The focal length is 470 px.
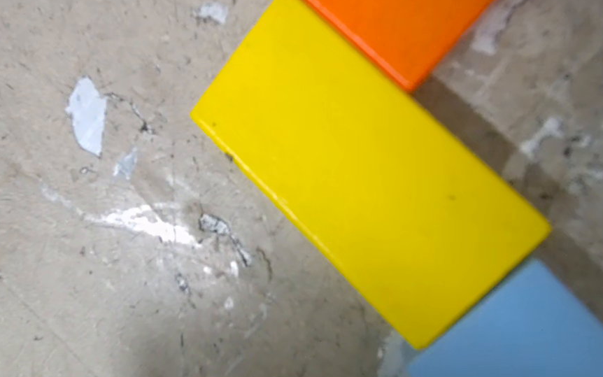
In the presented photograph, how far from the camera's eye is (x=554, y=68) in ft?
0.314

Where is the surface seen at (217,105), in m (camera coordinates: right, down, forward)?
(-0.017, -0.015, 0.091)

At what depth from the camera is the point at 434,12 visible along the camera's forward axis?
3.33 inches

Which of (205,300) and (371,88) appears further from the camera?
(205,300)

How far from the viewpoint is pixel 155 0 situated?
0.108 m

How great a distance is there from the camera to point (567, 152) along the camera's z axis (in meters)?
0.096

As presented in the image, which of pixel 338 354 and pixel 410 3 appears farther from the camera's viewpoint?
pixel 338 354

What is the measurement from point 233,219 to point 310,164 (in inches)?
1.11

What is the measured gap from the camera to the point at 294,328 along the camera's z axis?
0.351 ft

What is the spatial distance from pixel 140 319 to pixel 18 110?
6.1cm

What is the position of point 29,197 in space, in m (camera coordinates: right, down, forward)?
(-0.073, 0.002, 0.117)

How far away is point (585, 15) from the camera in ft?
0.310

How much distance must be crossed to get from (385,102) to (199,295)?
0.059m

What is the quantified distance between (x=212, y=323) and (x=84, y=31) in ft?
0.244

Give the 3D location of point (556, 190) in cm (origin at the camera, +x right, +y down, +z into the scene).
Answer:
(4.6, 0.0, 9.7)

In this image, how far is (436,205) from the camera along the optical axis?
3.37 inches

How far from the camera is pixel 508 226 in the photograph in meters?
0.084

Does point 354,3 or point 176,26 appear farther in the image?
point 176,26

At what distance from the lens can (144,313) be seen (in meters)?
0.113
